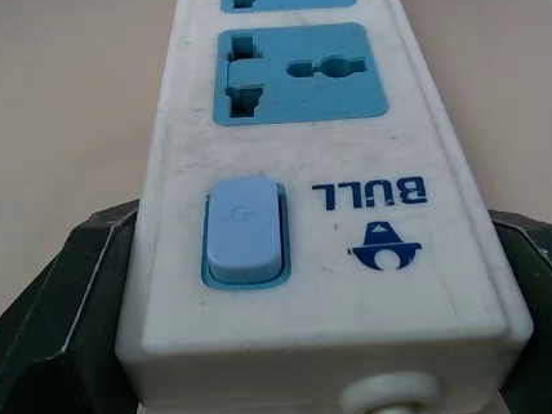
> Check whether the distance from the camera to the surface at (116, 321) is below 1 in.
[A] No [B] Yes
A
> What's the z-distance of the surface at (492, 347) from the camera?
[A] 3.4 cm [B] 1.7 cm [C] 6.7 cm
C
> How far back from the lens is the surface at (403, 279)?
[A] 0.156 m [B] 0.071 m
B
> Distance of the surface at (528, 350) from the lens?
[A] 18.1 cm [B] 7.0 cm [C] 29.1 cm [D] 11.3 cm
B
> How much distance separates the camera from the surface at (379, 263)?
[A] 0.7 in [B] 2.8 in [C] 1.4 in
B
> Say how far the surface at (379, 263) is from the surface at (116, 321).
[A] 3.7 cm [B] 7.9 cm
A
